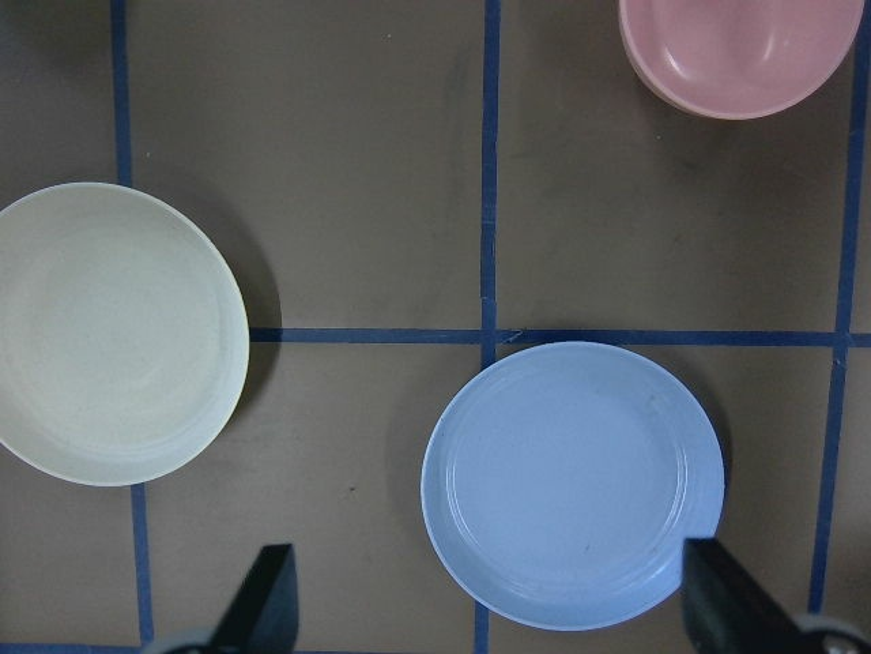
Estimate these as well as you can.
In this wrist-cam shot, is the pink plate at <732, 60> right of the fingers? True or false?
True
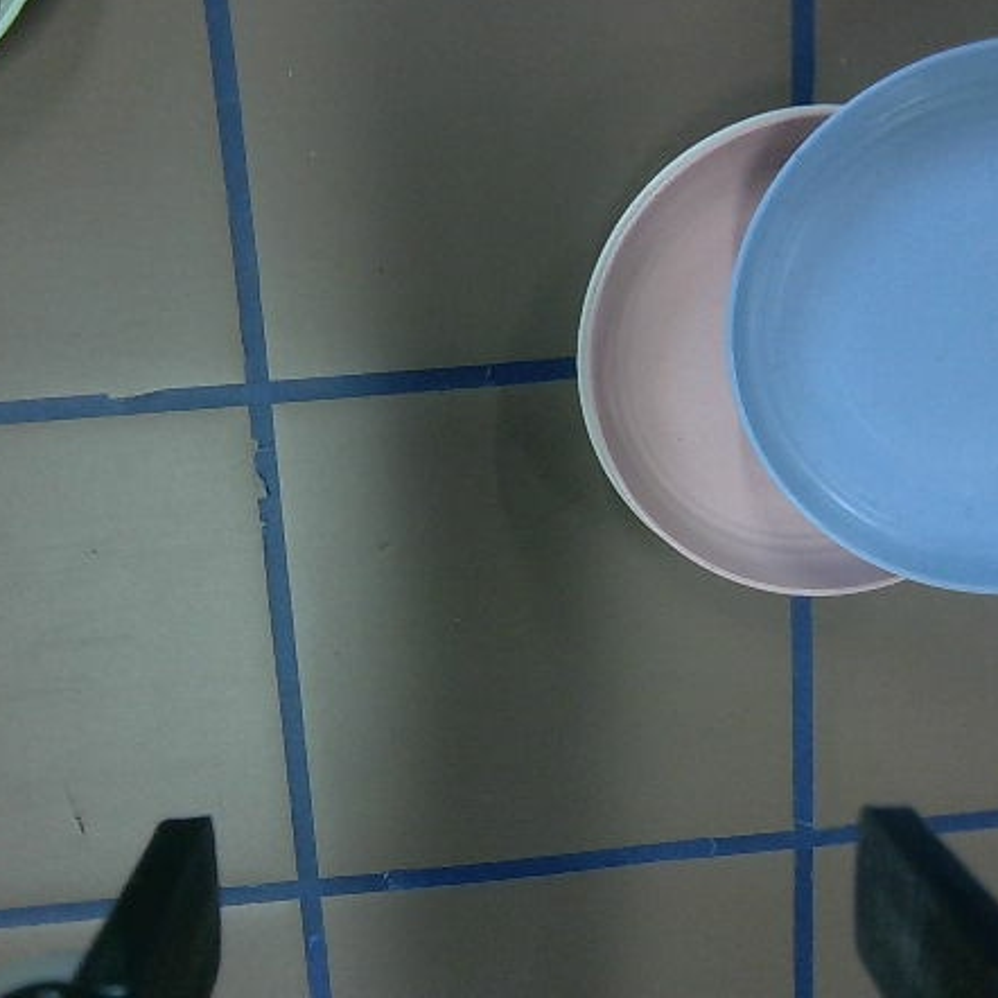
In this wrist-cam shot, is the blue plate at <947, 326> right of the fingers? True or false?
True
